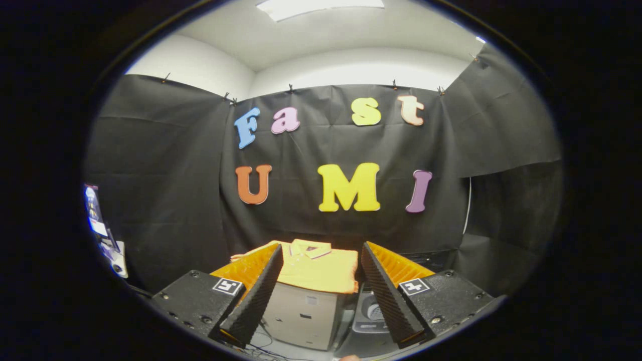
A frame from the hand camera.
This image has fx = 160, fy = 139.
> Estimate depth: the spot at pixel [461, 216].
Around 70.3 cm.
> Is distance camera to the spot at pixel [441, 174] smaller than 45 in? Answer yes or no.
Yes.
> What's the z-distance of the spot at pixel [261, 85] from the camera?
Around 149.2 cm.
